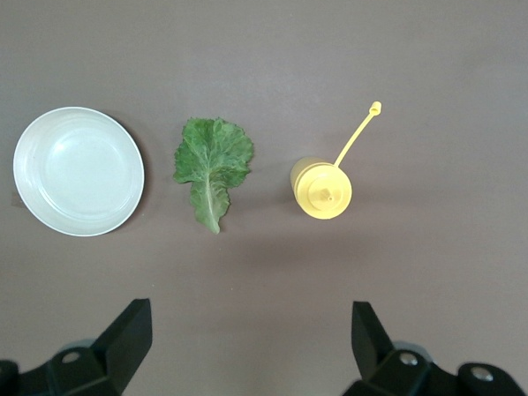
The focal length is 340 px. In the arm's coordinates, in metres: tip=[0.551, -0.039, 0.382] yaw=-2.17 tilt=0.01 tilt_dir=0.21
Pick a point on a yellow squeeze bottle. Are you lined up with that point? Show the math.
Yellow squeeze bottle: pixel (321, 186)
Spot straight below the gripper: (270, 196)
Gap right in the image ≈ 0.060 m
Gap up in the image ≈ 0.035 m
Image right, in the arm's axes = (cos(yaw), sin(yaw)) = (cos(-2.17), sin(-2.17)) = (-0.564, -0.826)
Image up, in the arm's axes = (-sin(yaw), cos(yaw)) = (0.826, -0.564)
Move = gap right · image right + gap up · image up = 0.060 · (-0.564, -0.826) + 0.035 · (0.826, -0.564) = (-0.005, -0.069) m
New position = tip + move = (0.551, -0.039) + (-0.005, -0.069) = (0.546, -0.108) m
Length of the move = √((-0.005)² + (-0.069)²) = 0.069 m
Lined up (within 0.02 m)? 0.069 ≥ 0.02, so no
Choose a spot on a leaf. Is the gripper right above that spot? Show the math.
Leaf: pixel (215, 151)
Spot straight below the gripper: (270, 196)
Gap right in the image ≈ -0.081 m
Gap up in the image ≈ 0.073 m
Image right, in the arm's axes = (cos(yaw), sin(yaw)) = (cos(-2.17), sin(-2.17)) = (-0.564, -0.826)
Image up, in the arm's axes = (-sin(yaw), cos(yaw)) = (0.826, -0.564)
Move = gap right · image right + gap up · image up = -0.081 · (-0.564, -0.826) + 0.073 · (0.826, -0.564) = (0.106, 0.026) m
New position = tip + move = (0.551, -0.039) + (0.106, 0.026) = (0.657, -0.013) m
Length of the move = √(0.106² + 0.026²) = 0.109 m
Lined up (within 0.02 m)? 0.109 ≥ 0.02, so no
